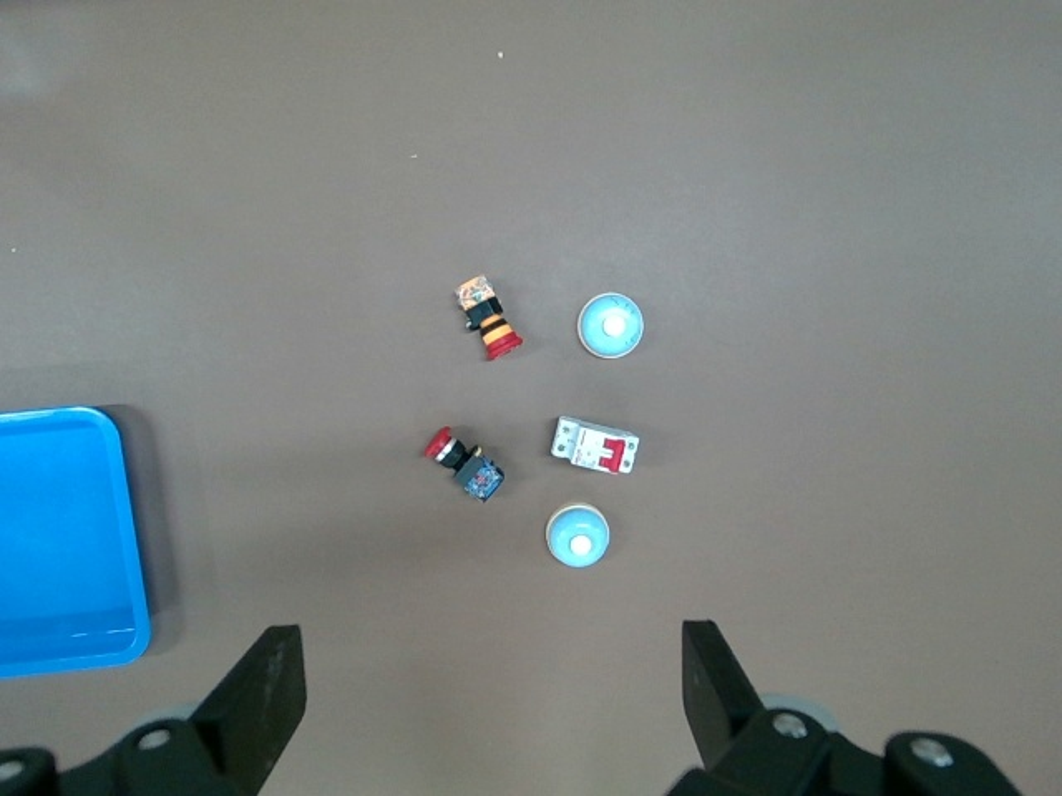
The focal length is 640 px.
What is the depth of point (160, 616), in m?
0.665
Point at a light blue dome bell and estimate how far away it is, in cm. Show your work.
Position in the image: (609, 319)
Edge pixels: (578, 325), (643, 325)
Apparent size = 643 - 578 = 65 px
Real size: about 6.1 cm
Depth = focal length * real size / apparent size = 640 * 6.1 / 65 = 60.1 cm
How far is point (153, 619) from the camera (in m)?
0.665
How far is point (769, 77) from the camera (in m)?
0.625
